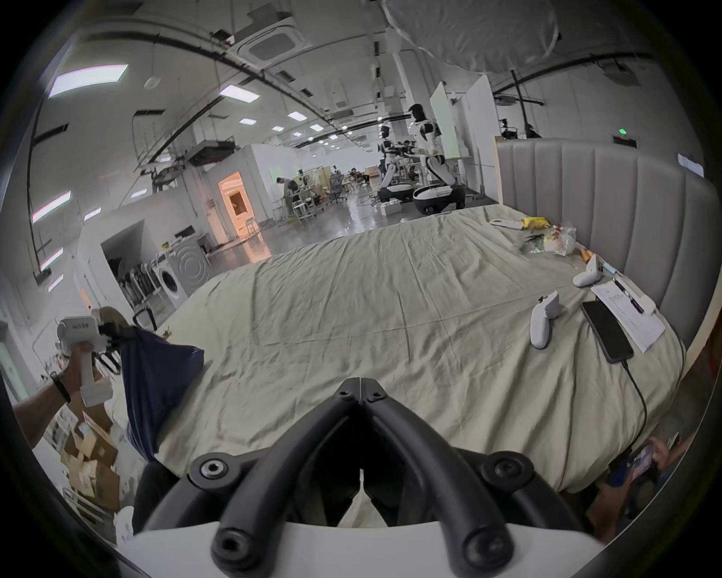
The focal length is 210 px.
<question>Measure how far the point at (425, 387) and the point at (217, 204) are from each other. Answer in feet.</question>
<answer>Somewhere around 28.2 ft.</answer>
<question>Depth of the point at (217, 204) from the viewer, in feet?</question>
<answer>20.4 ft from the camera.</answer>
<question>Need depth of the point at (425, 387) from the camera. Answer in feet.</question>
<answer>It's about 1.0 ft away.</answer>
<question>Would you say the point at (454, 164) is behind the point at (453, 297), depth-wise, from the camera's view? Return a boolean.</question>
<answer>True</answer>
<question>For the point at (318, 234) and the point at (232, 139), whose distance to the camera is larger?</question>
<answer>It's the point at (232, 139).</answer>
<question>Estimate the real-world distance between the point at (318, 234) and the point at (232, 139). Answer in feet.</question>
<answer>My estimate is 19.0 ft.</answer>
